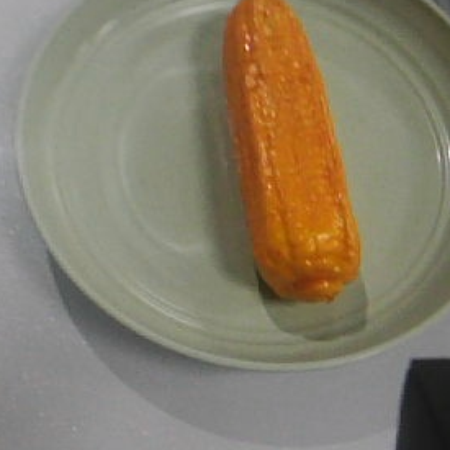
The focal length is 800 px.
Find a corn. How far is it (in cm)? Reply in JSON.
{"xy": [301, 220], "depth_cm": 28.5}
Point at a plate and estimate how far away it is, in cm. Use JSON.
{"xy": [123, 139], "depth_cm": 33.5}
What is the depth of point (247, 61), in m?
0.315
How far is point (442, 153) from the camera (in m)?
0.344
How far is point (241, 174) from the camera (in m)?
0.309
